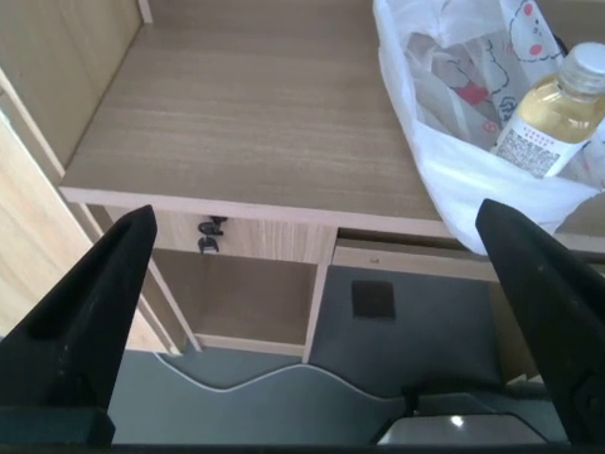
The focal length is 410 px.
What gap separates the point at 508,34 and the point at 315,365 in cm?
80.7

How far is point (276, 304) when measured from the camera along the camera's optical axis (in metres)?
0.988

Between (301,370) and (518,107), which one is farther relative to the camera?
(301,370)

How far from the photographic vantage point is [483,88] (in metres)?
0.533

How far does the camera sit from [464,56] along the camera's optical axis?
575 millimetres

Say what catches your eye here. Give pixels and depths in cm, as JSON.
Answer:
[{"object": "bag", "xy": [478, 114], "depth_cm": 50.7}]

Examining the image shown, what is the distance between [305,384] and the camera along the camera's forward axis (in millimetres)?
1007

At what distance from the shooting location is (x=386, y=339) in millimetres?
1082

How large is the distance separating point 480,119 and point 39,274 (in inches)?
26.41

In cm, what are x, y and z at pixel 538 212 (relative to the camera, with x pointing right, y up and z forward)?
(21.3, 1.3, 39.4)

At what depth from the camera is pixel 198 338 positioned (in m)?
0.969

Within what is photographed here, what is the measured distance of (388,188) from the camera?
18.33 inches

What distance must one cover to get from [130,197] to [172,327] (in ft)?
1.745

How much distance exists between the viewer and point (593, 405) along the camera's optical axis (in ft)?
0.279

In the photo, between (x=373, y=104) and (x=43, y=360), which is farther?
(x=373, y=104)

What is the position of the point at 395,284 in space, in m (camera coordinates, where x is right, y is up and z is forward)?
(0.253, -0.161, 1.177)

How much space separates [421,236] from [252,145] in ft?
0.783

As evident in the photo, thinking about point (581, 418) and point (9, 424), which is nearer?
point (9, 424)
